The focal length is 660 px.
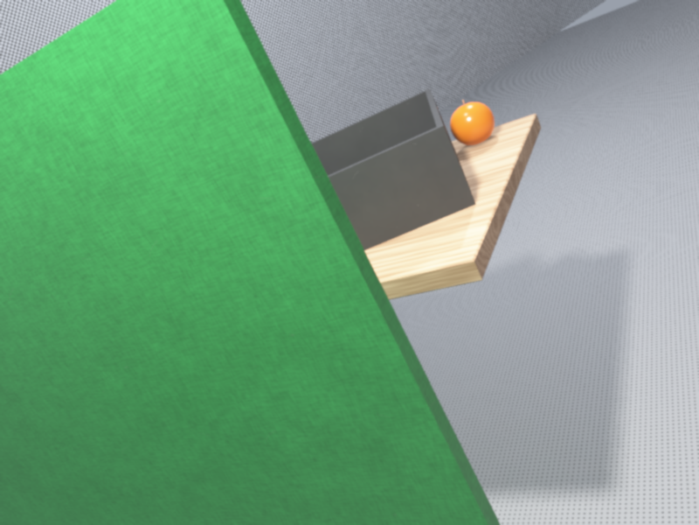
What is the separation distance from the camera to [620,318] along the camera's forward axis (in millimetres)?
1639

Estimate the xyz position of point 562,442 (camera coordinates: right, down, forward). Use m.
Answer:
(0.438, 0.369, 1.367)

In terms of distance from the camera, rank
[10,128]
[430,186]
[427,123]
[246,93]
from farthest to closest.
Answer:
[427,123], [430,186], [10,128], [246,93]

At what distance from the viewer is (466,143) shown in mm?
1153

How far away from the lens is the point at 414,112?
3.816ft

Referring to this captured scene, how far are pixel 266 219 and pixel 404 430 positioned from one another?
0.23 meters

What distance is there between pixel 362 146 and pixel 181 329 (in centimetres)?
63.5

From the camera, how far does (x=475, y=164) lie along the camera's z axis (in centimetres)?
107.6

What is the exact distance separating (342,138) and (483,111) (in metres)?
0.25

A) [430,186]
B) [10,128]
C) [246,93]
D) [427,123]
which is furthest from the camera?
[427,123]

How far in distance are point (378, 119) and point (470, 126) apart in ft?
0.53

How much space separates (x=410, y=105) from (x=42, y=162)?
70.1cm

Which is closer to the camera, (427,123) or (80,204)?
(80,204)

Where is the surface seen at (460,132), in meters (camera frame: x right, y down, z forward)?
(0.190, -0.222, 1.140)

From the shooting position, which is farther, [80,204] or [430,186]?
[430,186]

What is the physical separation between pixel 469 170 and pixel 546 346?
772 mm

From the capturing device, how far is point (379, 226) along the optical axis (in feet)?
3.09

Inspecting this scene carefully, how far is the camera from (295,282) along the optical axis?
1.850ft

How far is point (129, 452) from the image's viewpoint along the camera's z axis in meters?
0.80

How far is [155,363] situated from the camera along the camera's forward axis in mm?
694

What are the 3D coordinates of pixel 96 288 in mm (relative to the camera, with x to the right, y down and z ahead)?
(-253, 26, 666)

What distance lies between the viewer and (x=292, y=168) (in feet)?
1.66

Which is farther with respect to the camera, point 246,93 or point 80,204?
point 80,204
